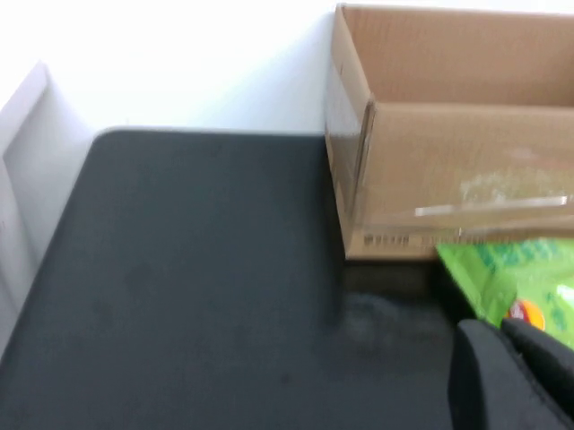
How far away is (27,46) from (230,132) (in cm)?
23.5

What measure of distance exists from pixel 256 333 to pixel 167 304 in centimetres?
7.8

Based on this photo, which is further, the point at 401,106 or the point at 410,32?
the point at 410,32

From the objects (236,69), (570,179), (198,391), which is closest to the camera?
(198,391)

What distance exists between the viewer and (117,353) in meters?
0.399

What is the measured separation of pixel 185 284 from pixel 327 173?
0.222 metres

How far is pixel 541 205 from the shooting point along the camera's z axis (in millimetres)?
449

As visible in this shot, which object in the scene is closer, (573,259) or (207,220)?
(573,259)

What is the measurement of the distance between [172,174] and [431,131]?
0.961 ft

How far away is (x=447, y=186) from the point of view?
435 mm

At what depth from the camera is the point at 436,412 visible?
375 mm

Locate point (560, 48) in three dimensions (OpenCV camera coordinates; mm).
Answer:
(294, -185, 580)

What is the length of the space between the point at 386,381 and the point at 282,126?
36.1cm

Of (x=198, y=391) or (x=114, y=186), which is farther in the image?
(x=114, y=186)

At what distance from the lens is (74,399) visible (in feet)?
1.209

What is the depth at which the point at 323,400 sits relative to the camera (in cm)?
37.7

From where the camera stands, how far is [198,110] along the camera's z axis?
2.101 feet

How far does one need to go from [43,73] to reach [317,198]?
32.1cm

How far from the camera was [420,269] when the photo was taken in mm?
486

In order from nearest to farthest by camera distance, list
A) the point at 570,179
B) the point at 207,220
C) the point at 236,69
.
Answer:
the point at 570,179
the point at 207,220
the point at 236,69

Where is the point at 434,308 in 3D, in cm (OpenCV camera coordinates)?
(12.5, 7.1, 45.0)

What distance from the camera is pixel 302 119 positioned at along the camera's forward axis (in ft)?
2.143

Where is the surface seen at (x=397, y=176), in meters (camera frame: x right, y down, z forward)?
(0.090, -0.037, 0.427)
